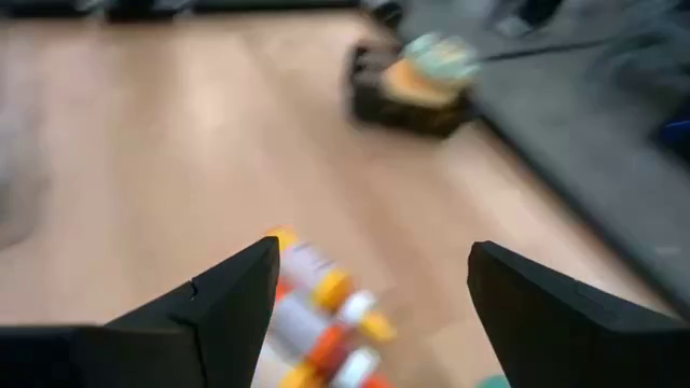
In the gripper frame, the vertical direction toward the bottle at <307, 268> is down.
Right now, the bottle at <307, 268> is 160 millimeters from the gripper tips.
